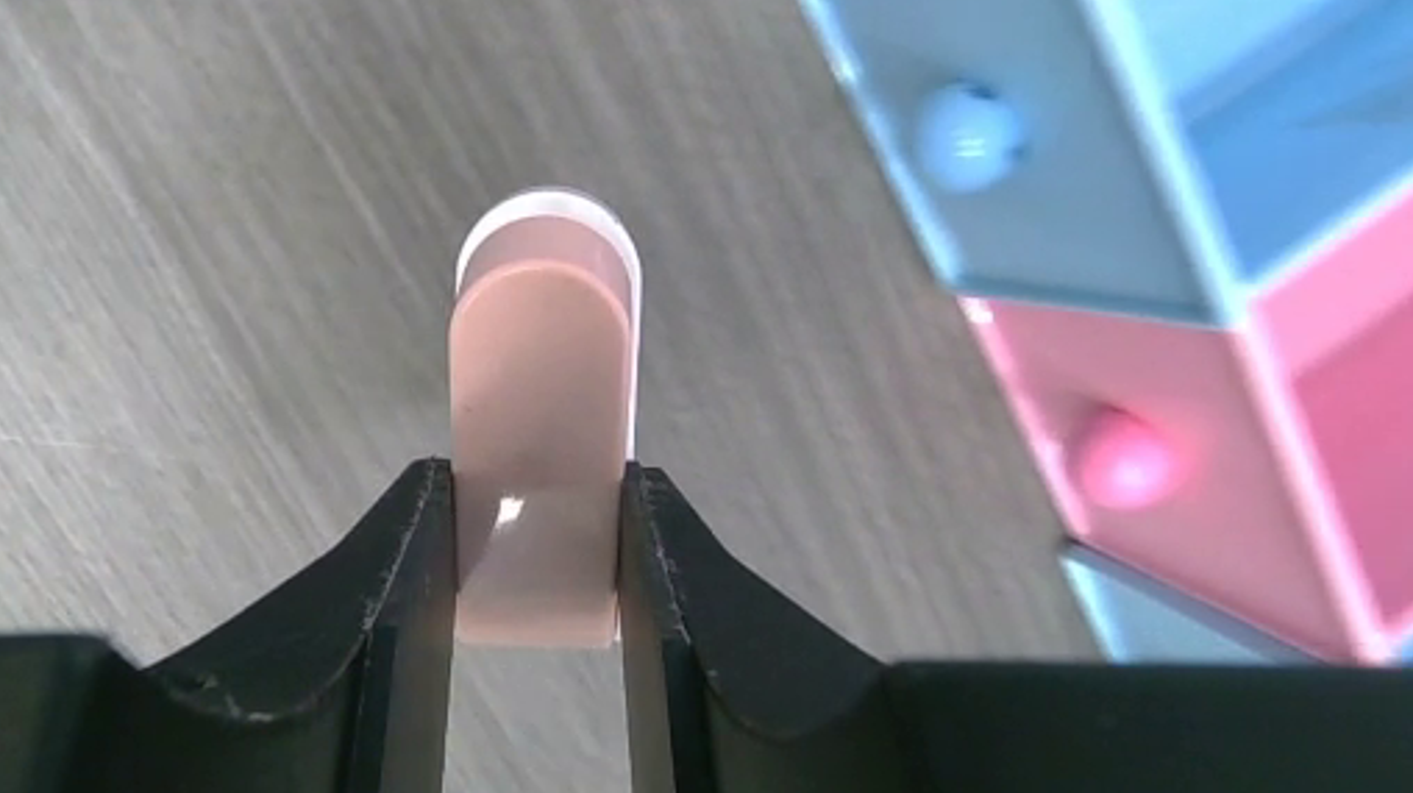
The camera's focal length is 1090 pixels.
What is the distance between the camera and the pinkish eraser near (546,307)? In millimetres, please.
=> The depth is 125 millimetres.
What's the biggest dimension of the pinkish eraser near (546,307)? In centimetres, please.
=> Around 5.9 centimetres long.
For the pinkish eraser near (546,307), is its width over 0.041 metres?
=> no
